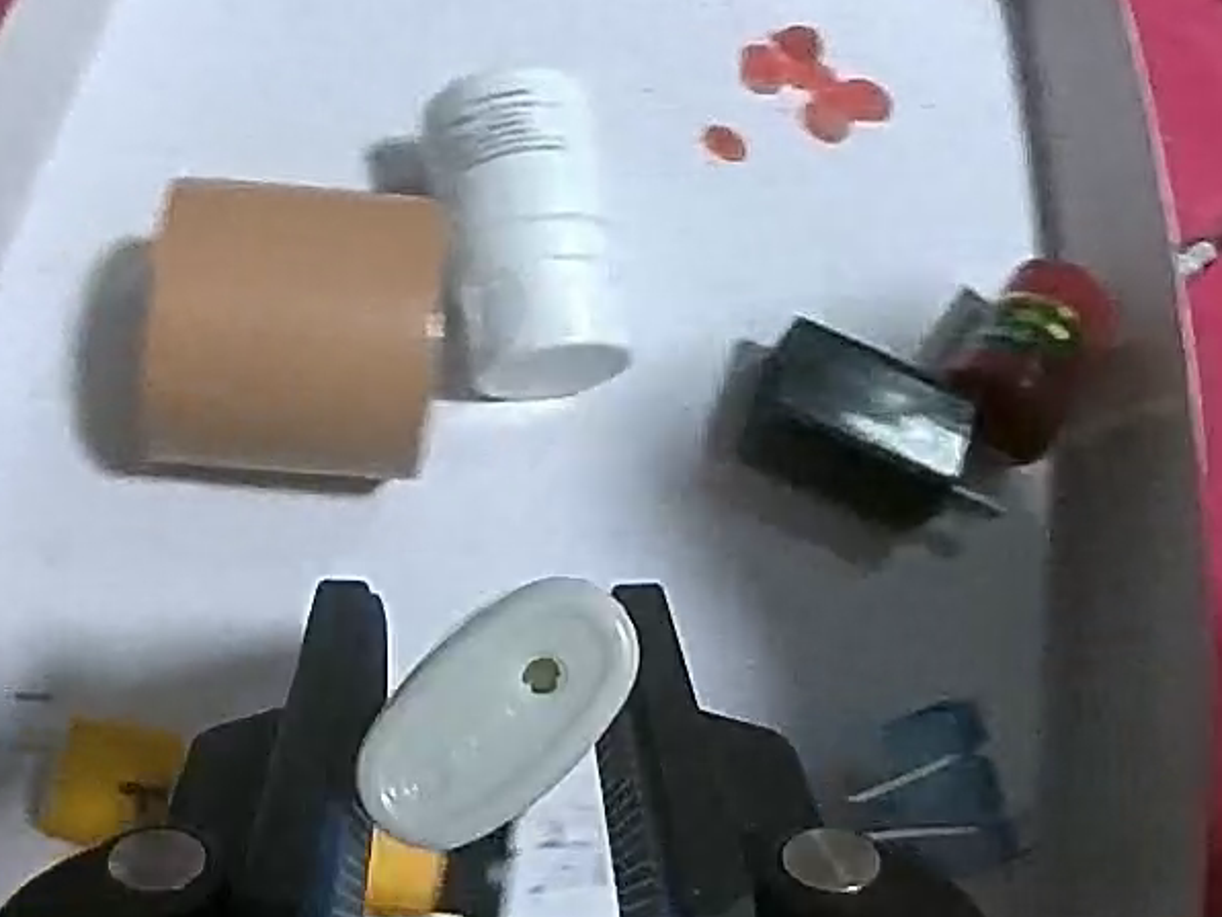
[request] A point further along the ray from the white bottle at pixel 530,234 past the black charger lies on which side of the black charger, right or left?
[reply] right
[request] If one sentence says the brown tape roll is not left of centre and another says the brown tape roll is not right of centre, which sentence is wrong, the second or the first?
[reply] the first
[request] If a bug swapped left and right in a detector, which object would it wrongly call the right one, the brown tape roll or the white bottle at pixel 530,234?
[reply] the brown tape roll
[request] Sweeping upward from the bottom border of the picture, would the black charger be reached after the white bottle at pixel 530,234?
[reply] no
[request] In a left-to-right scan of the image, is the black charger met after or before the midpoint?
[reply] after
